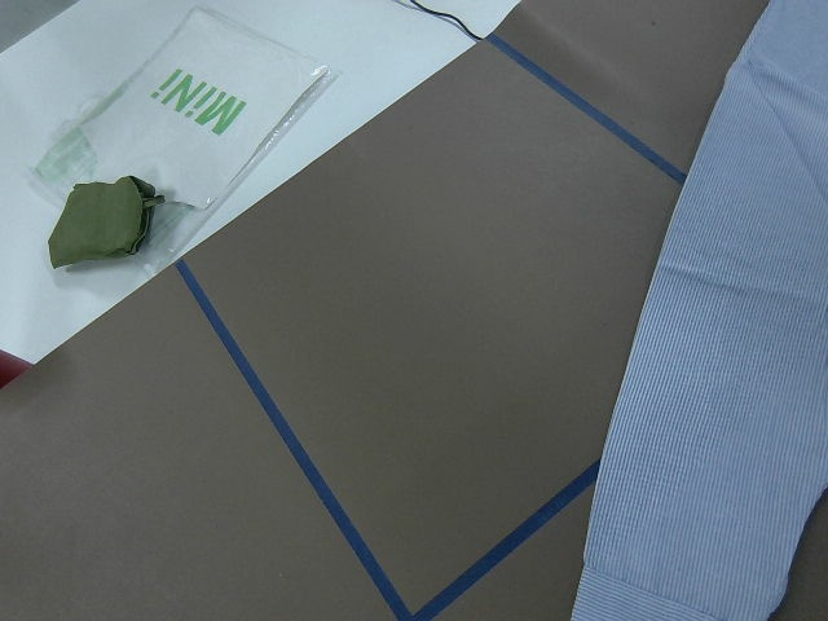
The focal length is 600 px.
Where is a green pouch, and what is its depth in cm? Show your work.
Location: (105, 220)
Endpoints: (54, 227), (151, 211)
Span in pixels = sqrt((151 - 54)^2 + (227 - 211)^2) = 98 px
Physical span ≈ 12.5 cm
Distance = focal length * physical span / span in pixels = 600 * 12.5 / 98 = 76.5 cm
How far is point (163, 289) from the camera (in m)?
0.59
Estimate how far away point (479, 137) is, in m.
0.59
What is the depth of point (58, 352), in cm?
58.1
